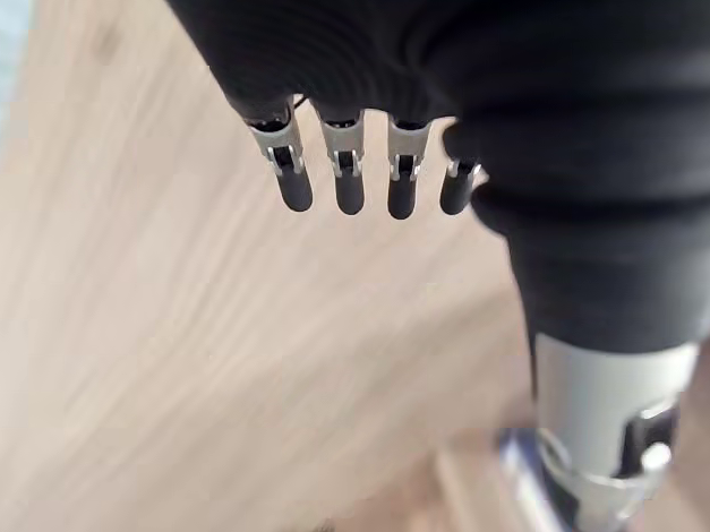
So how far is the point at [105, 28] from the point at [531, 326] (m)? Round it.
0.25 m
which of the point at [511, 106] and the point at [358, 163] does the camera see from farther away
the point at [358, 163]
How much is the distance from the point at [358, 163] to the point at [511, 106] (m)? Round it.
0.12 m
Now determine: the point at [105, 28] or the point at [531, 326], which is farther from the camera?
the point at [105, 28]
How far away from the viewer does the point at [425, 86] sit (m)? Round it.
0.07 m
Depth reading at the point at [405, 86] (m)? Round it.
0.07 m
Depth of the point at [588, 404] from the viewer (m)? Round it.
0.07 m
